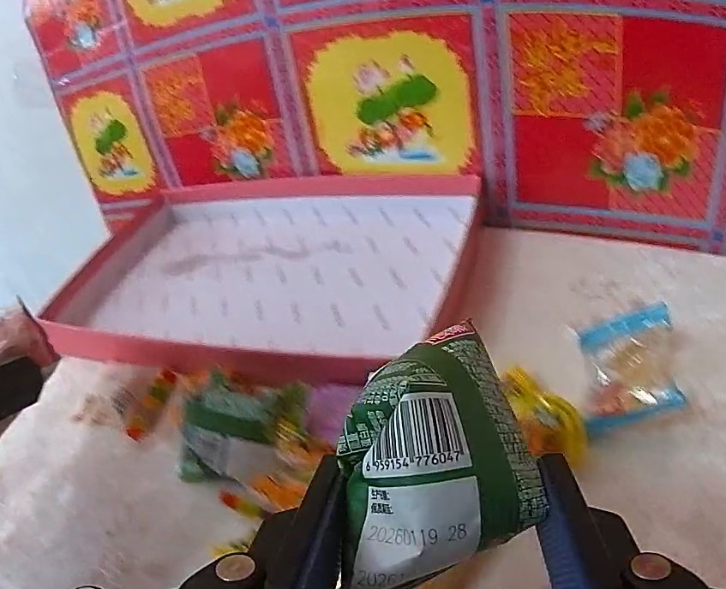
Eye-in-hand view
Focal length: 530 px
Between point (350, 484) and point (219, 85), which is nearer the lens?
Point (350, 484)
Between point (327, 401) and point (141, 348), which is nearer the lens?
Point (327, 401)
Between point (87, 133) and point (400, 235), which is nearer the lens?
Point (400, 235)
